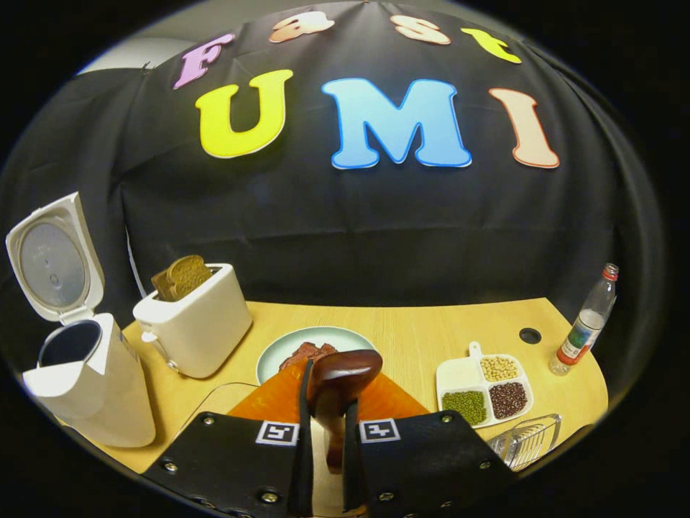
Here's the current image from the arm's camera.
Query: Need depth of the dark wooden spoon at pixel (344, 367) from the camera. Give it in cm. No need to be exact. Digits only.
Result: 7
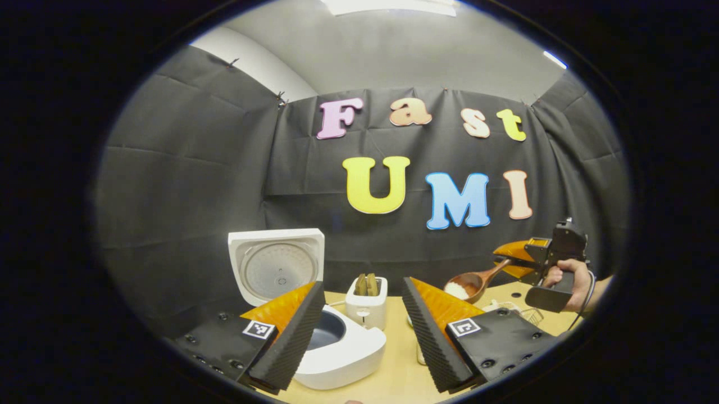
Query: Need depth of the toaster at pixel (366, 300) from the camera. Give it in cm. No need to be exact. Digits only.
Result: 51
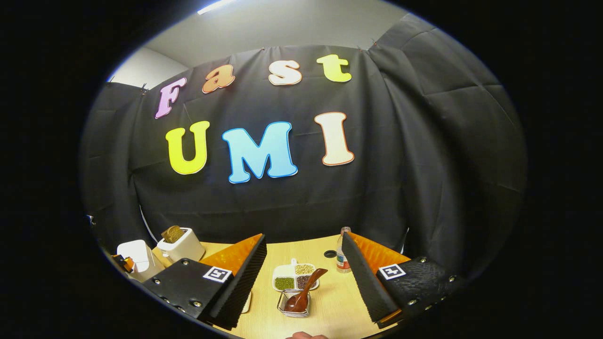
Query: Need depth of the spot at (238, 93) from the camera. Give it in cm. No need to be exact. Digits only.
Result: 68
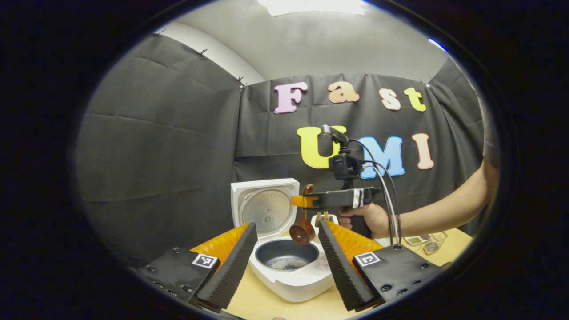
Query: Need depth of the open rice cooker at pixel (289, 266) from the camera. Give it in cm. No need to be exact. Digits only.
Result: 44
